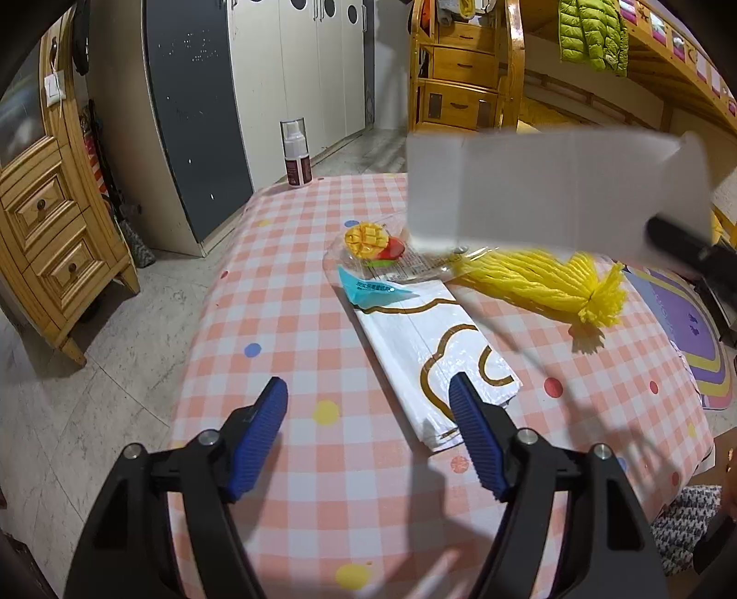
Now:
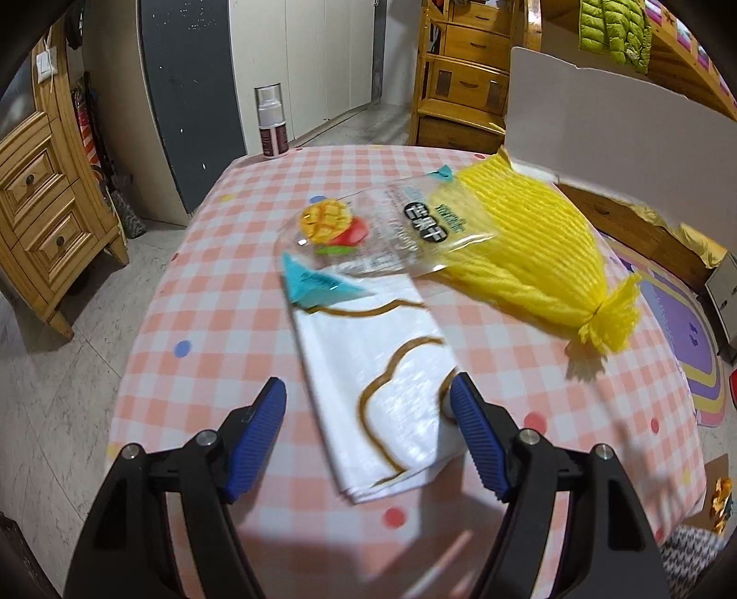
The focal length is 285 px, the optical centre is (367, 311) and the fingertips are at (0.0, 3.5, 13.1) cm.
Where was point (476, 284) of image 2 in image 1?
[493, 284]
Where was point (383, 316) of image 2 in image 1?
[428, 311]
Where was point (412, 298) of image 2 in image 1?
[448, 297]
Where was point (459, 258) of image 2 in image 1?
[478, 265]
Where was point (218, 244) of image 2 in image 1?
[268, 262]
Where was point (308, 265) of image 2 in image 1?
[359, 276]
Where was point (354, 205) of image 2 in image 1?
[389, 227]
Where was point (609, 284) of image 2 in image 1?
[599, 275]
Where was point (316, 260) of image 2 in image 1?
[365, 272]
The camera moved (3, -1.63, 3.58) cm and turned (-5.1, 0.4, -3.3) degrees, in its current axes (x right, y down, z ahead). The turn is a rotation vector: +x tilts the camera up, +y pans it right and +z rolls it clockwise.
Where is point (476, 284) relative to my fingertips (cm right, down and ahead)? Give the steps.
In image 1: (493, 284)
Lens distortion: too large to triangulate
Depth ≈ 16.3 cm
Right of the camera ≈ 6.6 cm
Down from the camera ≈ -1.6 cm
From the fingertips = (right, down, depth) - fingertips = (6.6, -1.6, 16.3) - (0.0, 3.5, 13.1) = (6.6, -5.1, 3.2) cm
Between the fingers? no
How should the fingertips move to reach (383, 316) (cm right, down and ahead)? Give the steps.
In image 1: (428, 311)
Lens distortion: small
With the camera's turn undone = (428, 311) rotated by (5.1, -0.4, 3.3) degrees = (427, 289)
Parallax in x = 427 - 383 = 44 px
Pixels from centre = 427 - 367 = 60 px
Depth = (focal length · move right - pixels from centre · move ahead) / parallax = (285 · 3 - 60 · 3.58) / 44 = (855 - 214.8) / 44 = 640.2 / 44 = 14.6 cm
Right of the camera = (x - centre x) · depth / focal length = (383 - 367) · 14.6 / 285 = 0.8 cm
Down from the camera = (y - centre y) · depth / focal length = (316 - 311) · 14.6 / 285 = 0.3 cm
From the fingertips = (right, down, depth) - fingertips = (0.8, 0.3, 14.6) - (0.0, 3.5, 13.1) = (0.8, -3.2, 1.5) cm
Between the fingers? no
